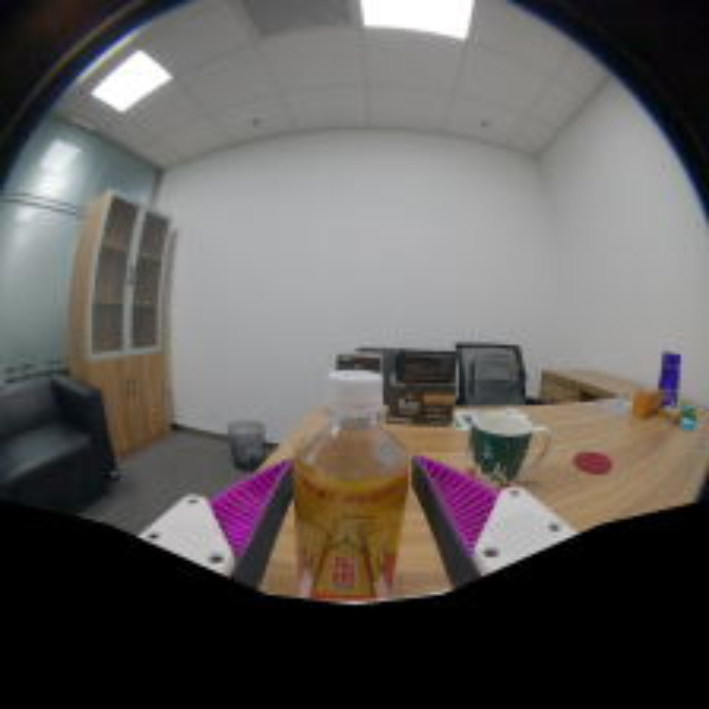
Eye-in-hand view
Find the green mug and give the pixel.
<504, 447>

